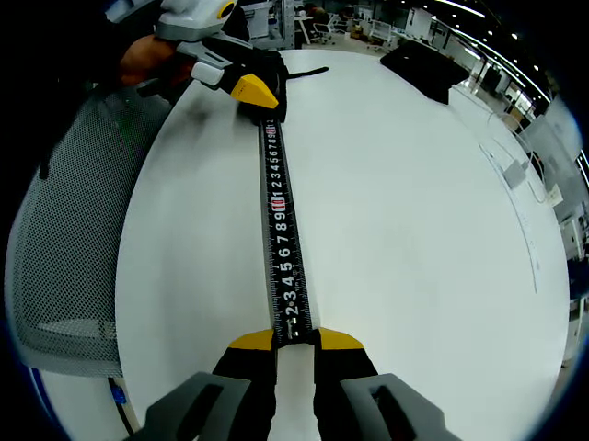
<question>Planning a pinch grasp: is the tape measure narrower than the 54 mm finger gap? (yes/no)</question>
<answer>Yes.</answer>
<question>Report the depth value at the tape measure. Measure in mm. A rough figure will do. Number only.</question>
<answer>122</answer>
